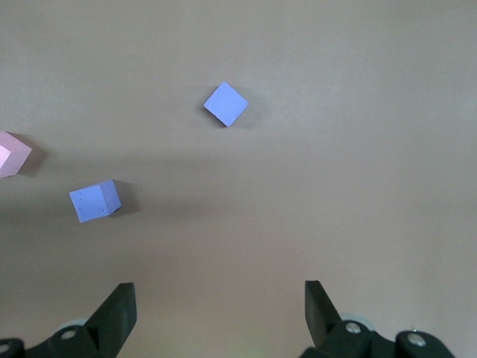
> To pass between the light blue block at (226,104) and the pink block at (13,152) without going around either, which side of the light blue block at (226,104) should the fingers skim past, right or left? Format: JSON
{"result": "left"}
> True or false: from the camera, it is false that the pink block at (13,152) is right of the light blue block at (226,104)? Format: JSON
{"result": "true"}
